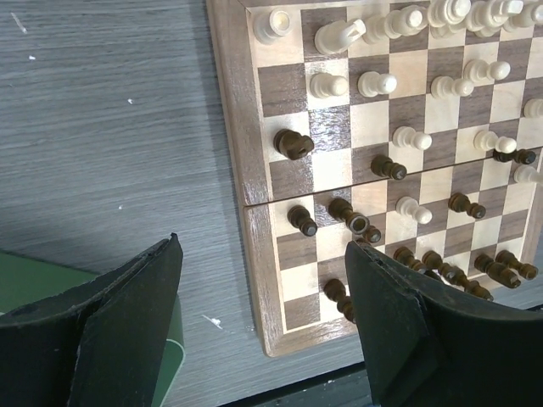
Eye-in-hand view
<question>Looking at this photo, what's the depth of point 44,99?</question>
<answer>0.20 meters</answer>
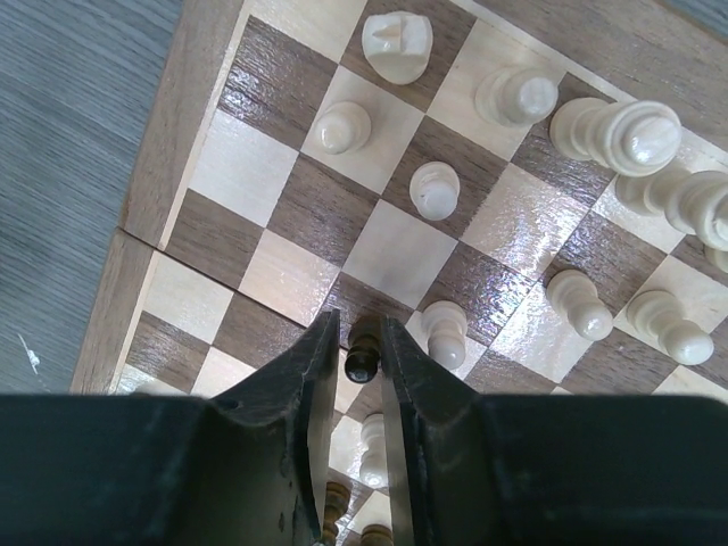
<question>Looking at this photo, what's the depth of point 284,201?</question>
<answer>0.15 meters</answer>
